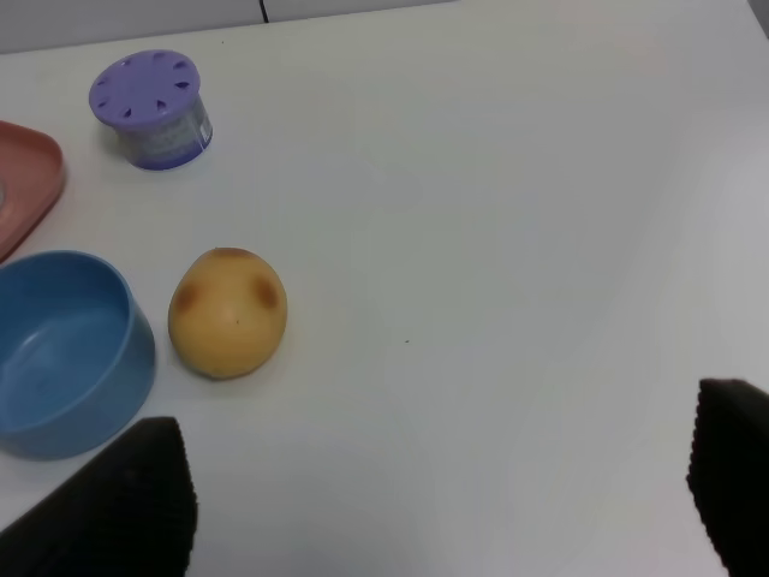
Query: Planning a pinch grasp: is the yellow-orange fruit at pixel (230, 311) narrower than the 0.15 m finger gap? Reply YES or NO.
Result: YES
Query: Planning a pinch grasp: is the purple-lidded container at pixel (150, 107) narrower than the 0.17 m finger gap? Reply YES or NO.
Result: YES
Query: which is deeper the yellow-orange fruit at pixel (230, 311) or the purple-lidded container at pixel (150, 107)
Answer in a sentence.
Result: Of the yellow-orange fruit at pixel (230, 311) and the purple-lidded container at pixel (150, 107), the camera is farther from the purple-lidded container.
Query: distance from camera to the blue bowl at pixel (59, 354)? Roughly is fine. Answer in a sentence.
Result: Along the camera's viewing axis, the blue bowl at pixel (59, 354) is 45 cm out.
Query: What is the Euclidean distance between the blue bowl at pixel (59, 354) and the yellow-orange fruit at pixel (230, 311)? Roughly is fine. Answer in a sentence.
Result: The yellow-orange fruit at pixel (230, 311) lies at a distance from the blue bowl at pixel (59, 354) of about 14 cm.
